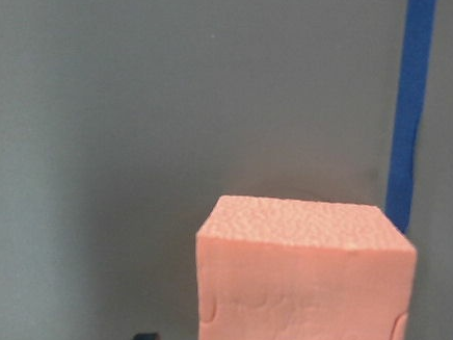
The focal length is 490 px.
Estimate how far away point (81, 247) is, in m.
0.19
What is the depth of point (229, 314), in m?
0.13
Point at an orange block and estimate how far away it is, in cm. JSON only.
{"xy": [305, 281], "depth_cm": 12.9}
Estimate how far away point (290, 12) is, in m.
0.17
